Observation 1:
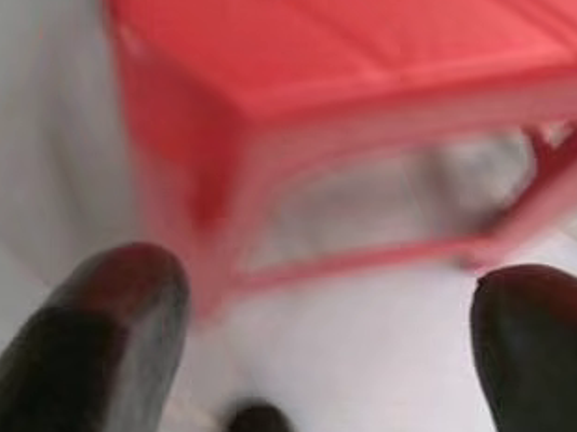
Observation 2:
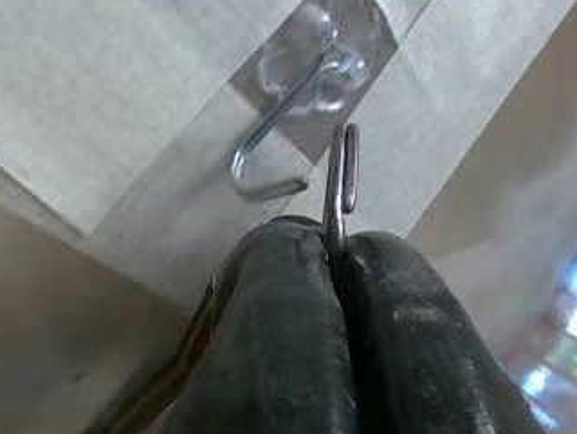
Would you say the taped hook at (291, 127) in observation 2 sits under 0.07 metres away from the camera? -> no
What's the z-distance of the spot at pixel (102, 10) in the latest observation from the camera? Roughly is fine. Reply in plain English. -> Its depth is about 0.09 metres.
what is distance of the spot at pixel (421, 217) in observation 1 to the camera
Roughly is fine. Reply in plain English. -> About 0.68 metres from the camera.
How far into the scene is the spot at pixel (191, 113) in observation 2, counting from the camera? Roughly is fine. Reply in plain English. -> 0.10 metres, roughly.
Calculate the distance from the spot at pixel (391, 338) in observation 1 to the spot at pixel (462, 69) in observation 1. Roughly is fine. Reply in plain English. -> Roughly 0.44 metres in a straight line.
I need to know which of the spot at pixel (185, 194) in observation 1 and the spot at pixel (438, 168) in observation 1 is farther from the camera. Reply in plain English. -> The more distant is the spot at pixel (438, 168) in observation 1.
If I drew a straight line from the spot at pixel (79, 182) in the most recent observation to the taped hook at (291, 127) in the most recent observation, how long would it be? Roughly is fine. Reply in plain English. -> Just about 0.03 metres.
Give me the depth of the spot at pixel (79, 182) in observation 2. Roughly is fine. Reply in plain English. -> Estimated at 0.10 metres.
